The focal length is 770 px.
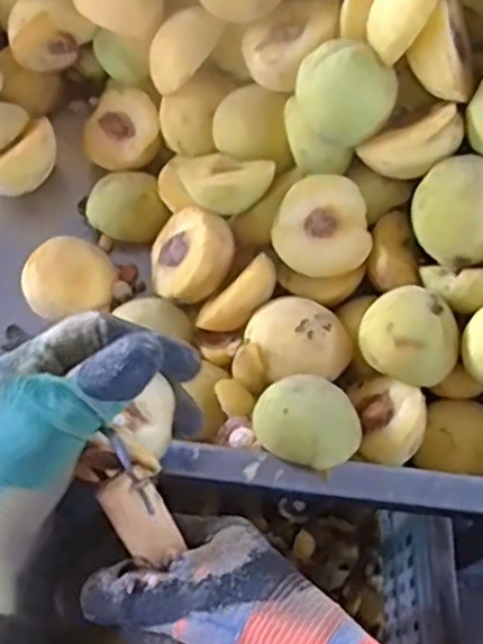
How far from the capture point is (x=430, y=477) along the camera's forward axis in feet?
1.360

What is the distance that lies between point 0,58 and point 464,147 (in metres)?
0.346

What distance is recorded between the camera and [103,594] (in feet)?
1.001

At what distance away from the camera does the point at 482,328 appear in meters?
0.448

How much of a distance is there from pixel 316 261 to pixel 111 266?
0.137 m

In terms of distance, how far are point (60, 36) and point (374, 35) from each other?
8.90 inches

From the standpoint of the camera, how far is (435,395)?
0.468m

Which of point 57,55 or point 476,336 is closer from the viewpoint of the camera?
point 476,336

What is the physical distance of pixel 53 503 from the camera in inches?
12.85

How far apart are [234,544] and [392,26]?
0.309 m

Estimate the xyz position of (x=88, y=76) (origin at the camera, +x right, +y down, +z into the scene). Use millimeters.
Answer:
(-116, -183, 601)

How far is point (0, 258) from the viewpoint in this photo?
1.789ft

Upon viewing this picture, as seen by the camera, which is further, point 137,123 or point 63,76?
point 63,76

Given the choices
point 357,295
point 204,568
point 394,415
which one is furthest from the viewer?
point 357,295

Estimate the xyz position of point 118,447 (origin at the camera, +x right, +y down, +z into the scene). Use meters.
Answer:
(-0.053, 0.054, 0.328)

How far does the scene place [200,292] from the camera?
1.627 feet

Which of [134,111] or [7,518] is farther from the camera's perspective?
[134,111]

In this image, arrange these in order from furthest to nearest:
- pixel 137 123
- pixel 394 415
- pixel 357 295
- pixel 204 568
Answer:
pixel 137 123 > pixel 357 295 > pixel 394 415 > pixel 204 568

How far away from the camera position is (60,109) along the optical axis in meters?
0.607

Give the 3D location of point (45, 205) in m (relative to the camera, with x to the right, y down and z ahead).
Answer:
(-0.143, -0.083, 0.569)

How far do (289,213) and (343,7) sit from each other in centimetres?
13.4

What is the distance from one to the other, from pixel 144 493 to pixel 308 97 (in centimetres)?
27.4

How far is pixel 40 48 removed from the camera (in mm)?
560
